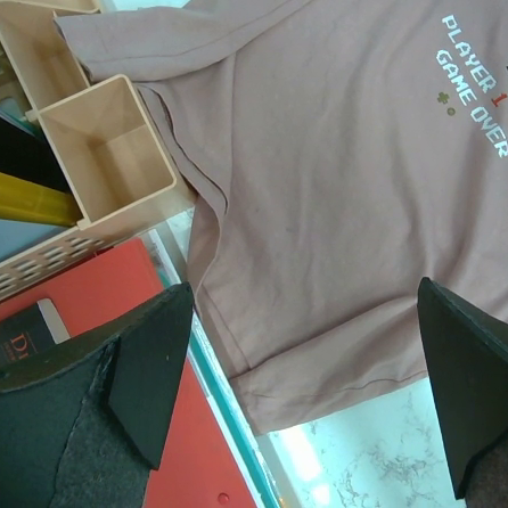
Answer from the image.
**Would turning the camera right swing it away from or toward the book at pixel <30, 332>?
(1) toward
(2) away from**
(2)

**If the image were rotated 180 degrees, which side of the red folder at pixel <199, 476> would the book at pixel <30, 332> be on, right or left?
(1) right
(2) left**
(1)

